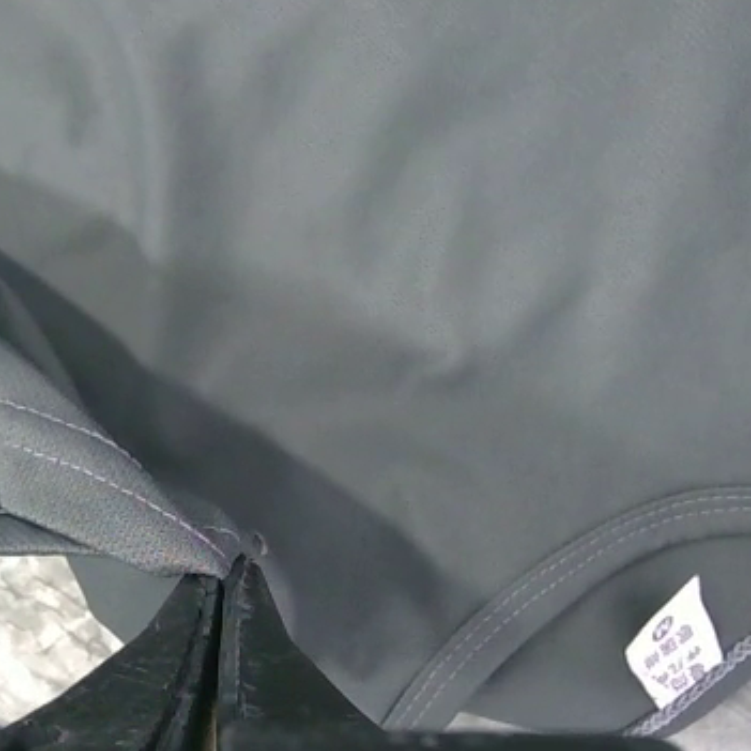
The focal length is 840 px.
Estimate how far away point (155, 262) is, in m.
0.24
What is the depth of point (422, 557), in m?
0.23
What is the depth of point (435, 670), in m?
0.23
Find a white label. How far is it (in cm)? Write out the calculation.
Location: (675, 651)
Edges: (636, 677), (710, 618)
Size in pixels = sqrt((710 - 636)**2 + (677 - 618)**2) = 95 px
Real size ~ 2.3 cm
Depth = focal length * real size / size in pixels = 840 * 2.3 / 95 = 20.3 cm
